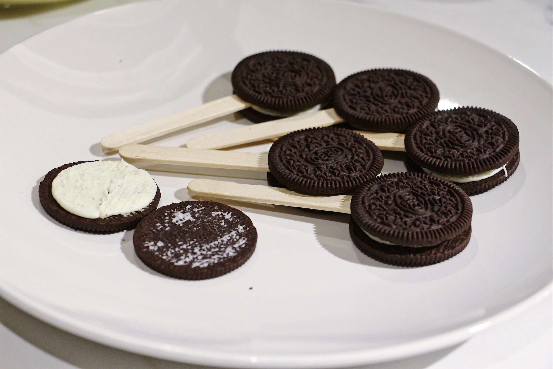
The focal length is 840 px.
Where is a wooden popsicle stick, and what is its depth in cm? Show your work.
Position in the image: (267, 196)
Edge pixels: (188, 186), (349, 205)
Size in the image = sqrt((349 - 188)^2 + (205 - 186)^2) = 162 px
Physical size ≈ 6.3 cm
Distance from the camera = focal length * physical size / size in the image = 840 * 6.3 / 162 = 32.7 cm
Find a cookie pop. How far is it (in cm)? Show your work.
Position in the image: (378, 214)
Edge pixels: (188, 185), (469, 227)
Size in the image = sqrt((469 - 188)^2 + (227 - 185)^2) = 284 px
Physical size ≈ 10.3 cm
Distance from the camera = focal length * physical size / size in the image = 840 * 10.3 / 284 = 30.5 cm
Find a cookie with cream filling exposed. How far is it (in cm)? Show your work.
Position in the image: (98, 196)
Edge pixels: (39, 195), (160, 197)
Size in the image = sqrt((160 - 39)^2 + (197 - 195)^2) = 121 px
Physical size ≈ 4.6 cm
Distance from the camera = focal length * physical size / size in the image = 840 * 4.6 / 121 = 31.9 cm
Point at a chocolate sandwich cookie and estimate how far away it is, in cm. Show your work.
Position in the image: (194, 239)
Edge pixels: (134, 242), (256, 237)
Size in the image = sqrt((256 - 134)^2 + (242 - 237)^2) = 122 px
Physical size ≈ 4.4 cm
Distance from the camera = focal length * physical size / size in the image = 840 * 4.4 / 122 = 30.3 cm
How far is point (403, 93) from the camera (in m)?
0.37
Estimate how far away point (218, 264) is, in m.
0.29
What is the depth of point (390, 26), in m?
0.43
